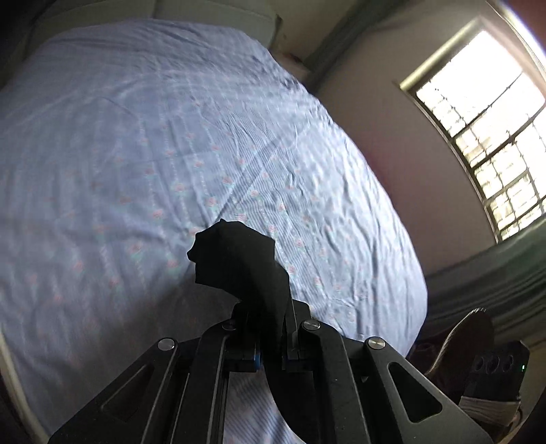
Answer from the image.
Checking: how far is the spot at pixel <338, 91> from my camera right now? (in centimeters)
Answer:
156.3 centimeters
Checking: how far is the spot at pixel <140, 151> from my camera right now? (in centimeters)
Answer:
33.3 centimeters
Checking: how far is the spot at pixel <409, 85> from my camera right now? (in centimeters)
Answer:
112.2 centimeters
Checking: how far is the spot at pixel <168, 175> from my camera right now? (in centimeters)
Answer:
34.6 centimeters
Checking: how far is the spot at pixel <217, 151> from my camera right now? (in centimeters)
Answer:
43.2 centimeters
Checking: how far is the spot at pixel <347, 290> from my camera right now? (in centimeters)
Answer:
45.5 centimeters
